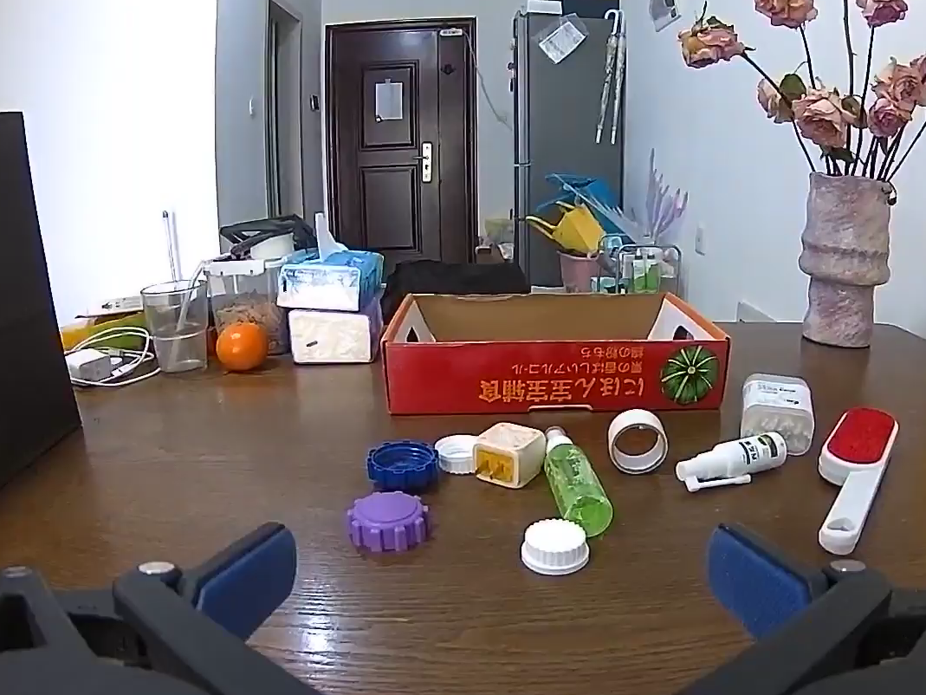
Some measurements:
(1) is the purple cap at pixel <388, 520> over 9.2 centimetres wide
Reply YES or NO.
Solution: NO
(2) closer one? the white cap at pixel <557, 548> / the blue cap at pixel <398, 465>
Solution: It looks like the white cap is nearer.
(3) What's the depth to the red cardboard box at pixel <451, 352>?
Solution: 57.8 centimetres, roughly.
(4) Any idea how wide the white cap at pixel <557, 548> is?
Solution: My estimate is 3.9 centimetres.
